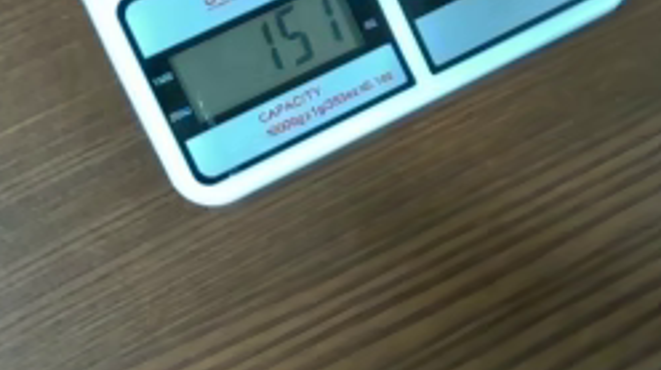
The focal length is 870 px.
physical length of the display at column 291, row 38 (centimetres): 5.1
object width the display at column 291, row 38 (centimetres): 2.0
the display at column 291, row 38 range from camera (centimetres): 24.1
